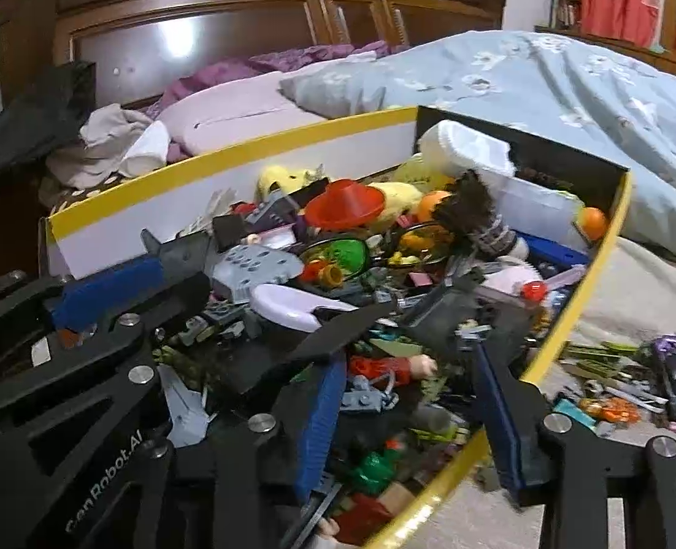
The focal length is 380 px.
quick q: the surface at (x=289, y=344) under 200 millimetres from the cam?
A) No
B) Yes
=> B
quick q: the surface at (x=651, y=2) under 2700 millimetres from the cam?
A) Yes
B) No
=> A
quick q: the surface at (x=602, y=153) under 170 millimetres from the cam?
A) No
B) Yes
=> A
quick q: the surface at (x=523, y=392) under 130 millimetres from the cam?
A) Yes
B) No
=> A
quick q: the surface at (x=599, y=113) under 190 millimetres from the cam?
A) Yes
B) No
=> B
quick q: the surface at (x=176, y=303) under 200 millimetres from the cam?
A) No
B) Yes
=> B
